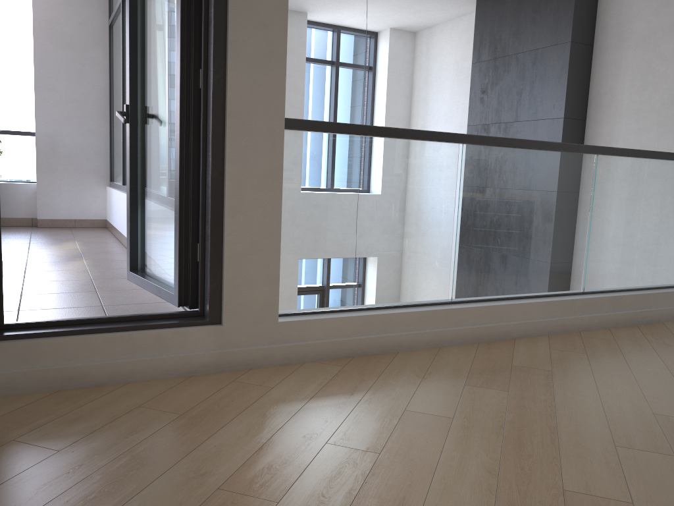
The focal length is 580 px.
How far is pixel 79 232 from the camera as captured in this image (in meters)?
6.51

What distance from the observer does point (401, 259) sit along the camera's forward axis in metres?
2.97

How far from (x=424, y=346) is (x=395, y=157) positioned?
965mm

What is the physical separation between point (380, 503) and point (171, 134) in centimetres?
189

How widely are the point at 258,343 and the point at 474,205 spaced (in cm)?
138

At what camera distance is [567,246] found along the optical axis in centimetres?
349

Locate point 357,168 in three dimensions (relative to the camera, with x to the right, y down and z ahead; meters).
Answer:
(0.10, -0.40, 2.78)

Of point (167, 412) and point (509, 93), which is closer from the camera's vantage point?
point (167, 412)

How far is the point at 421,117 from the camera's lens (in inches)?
337

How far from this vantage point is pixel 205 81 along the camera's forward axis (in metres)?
2.43

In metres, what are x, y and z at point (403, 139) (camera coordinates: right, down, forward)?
(0.33, -0.56, 2.87)

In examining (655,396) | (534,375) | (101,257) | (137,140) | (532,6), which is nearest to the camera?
(655,396)

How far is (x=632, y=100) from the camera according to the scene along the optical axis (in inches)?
216

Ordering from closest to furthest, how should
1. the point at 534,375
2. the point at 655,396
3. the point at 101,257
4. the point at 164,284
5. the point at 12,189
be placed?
the point at 655,396, the point at 534,375, the point at 164,284, the point at 101,257, the point at 12,189

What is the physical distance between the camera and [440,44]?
8129 mm

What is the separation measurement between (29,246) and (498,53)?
529 cm

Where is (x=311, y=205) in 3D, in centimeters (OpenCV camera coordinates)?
(-12, -22, 270)

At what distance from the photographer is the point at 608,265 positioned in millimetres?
3669

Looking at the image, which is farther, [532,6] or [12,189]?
[12,189]

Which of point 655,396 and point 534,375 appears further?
point 534,375

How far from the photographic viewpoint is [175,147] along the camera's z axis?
2.54m

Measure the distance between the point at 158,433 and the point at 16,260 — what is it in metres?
3.24

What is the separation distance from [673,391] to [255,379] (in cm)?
179
